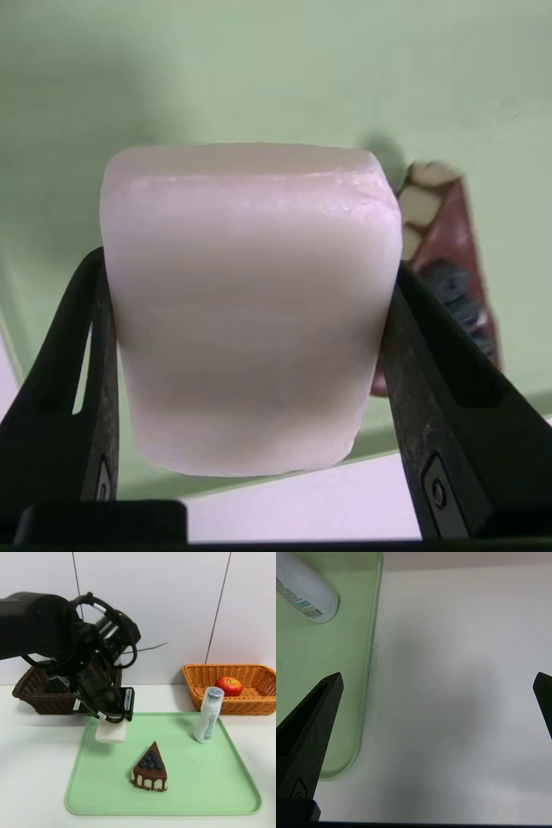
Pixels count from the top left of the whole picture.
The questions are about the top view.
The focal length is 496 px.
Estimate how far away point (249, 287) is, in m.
0.109
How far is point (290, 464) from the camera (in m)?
0.135
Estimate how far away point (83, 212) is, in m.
0.210
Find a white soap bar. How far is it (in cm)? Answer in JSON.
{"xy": [245, 307], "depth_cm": 11.1}
